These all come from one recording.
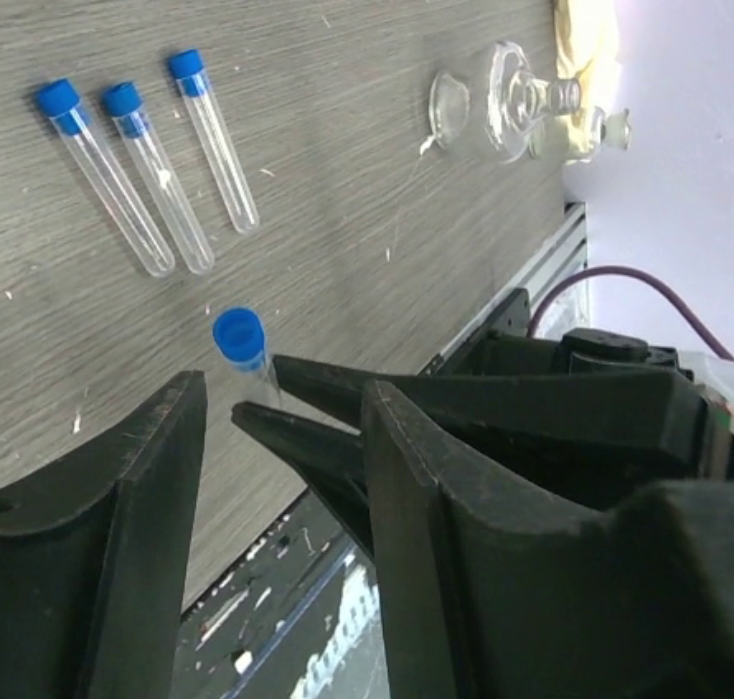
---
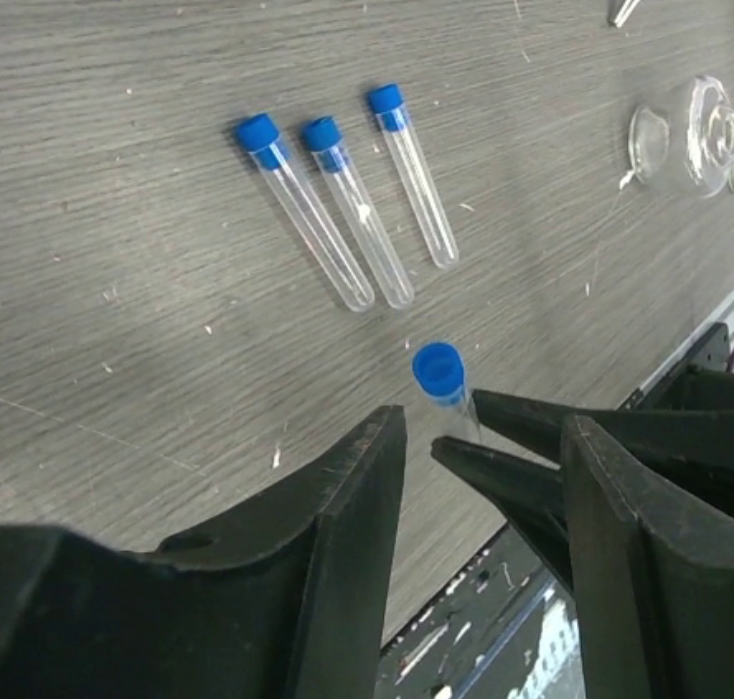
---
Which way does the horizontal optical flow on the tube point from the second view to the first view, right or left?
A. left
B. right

A. left

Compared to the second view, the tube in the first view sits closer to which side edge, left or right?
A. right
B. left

B. left

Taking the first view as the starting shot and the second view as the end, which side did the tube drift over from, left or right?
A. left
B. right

A. left

